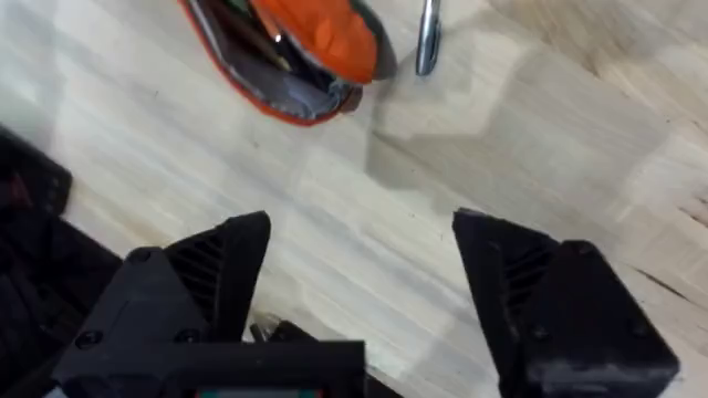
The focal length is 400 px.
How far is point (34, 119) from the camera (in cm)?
45.9
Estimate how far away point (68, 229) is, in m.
1.735
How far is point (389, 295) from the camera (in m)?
0.422
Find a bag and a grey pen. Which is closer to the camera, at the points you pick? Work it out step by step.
Bag: at (293, 38), depth ≈ 26.0 cm
Grey pen: at (428, 39), depth ≈ 31.4 cm
Comparison: 26.0 < 31.4
Answer: bag
